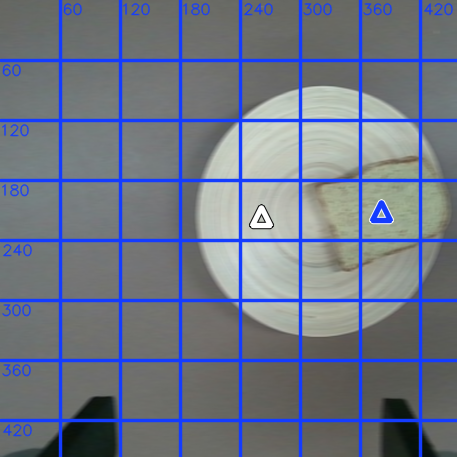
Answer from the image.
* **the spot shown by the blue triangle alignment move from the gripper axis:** Right: 137 millimetres, up: 80 millimetres
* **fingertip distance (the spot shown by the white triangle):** 421 millimetres
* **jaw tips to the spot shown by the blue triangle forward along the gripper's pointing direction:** 400 millimetres
